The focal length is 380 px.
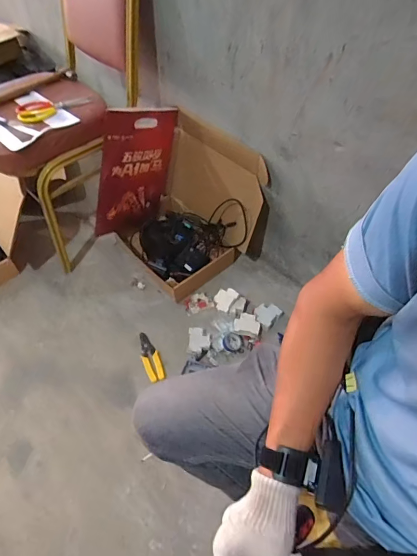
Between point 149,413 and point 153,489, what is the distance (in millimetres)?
409

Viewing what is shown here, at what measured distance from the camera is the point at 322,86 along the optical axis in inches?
30.14

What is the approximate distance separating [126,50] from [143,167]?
0.39 m

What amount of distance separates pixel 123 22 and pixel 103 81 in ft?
1.32

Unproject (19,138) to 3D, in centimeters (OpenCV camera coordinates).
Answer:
(-53.2, -39.3, 104.3)

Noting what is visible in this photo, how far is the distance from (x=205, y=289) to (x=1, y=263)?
708 millimetres

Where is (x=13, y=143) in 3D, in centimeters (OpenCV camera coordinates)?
(-53.5, -36.8, 101.8)

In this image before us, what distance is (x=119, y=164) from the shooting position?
1186 mm

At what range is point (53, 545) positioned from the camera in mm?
850

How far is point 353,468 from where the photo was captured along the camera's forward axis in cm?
43.5

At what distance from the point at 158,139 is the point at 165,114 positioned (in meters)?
0.08

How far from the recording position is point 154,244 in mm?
1400

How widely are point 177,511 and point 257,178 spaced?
905mm

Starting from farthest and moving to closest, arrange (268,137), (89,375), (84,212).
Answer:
(84,212) > (89,375) > (268,137)

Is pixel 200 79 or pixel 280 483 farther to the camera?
pixel 200 79

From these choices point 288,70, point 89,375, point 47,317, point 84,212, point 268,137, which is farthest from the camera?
point 84,212

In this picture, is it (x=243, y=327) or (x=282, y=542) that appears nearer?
(x=282, y=542)

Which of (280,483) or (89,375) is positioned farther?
(89,375)

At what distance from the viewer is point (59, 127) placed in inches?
41.71

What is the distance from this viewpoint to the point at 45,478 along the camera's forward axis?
934 millimetres

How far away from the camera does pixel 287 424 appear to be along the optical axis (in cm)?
42.8

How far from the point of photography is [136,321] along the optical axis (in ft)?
3.93

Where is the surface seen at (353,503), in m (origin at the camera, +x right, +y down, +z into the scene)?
(0.161, 0.250, 0.421)
